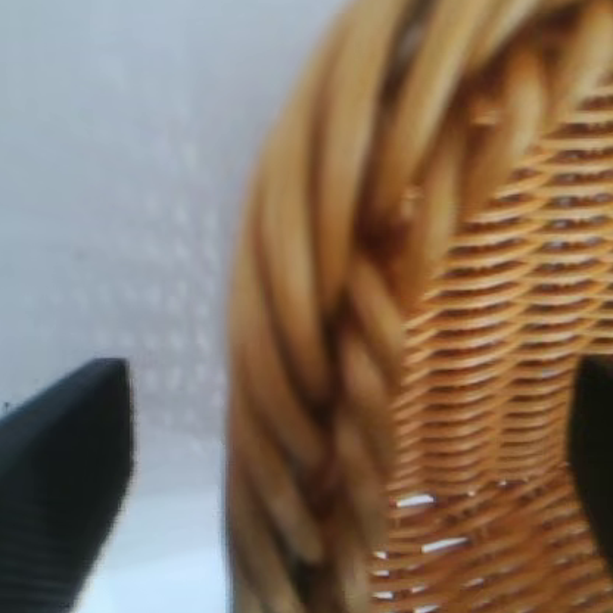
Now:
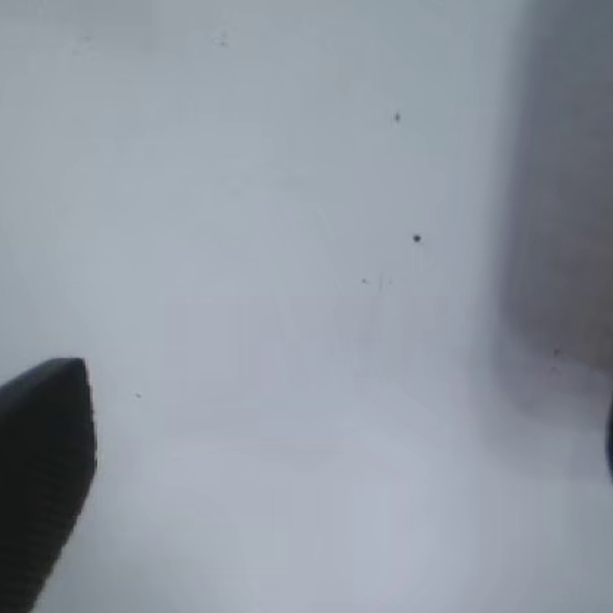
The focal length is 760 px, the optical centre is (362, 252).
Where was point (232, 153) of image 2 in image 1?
out of view
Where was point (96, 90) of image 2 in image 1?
out of view
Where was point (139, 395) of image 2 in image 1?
out of view
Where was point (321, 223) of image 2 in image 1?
out of view
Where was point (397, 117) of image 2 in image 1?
out of view
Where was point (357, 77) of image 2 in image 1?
out of view
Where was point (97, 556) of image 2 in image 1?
out of view
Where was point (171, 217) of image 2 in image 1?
out of view
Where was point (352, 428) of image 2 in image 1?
out of view
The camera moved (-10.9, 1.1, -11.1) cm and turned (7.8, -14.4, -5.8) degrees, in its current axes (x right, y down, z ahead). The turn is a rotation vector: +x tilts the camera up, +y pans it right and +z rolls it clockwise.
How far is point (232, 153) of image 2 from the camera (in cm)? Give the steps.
Same point in image 1: out of view, so can't triangulate
Depth ≈ 24.0 cm
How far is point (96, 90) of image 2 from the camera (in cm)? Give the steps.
Same point in image 1: out of view, so can't triangulate
Depth ≈ 23.0 cm
